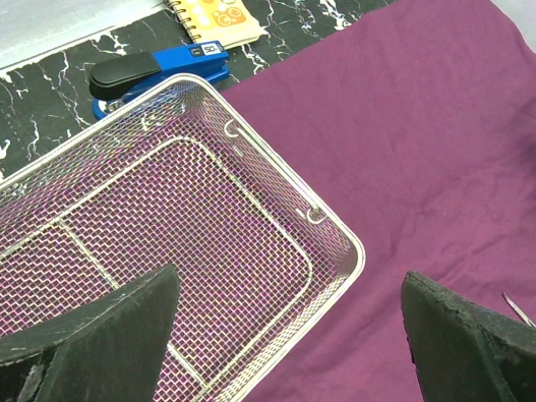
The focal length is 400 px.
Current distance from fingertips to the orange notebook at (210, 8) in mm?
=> 429 mm.
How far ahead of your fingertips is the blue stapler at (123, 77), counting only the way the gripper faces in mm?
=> 260 mm.
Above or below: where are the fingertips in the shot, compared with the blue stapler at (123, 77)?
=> Below.
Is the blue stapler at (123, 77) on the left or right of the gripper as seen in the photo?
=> Left.
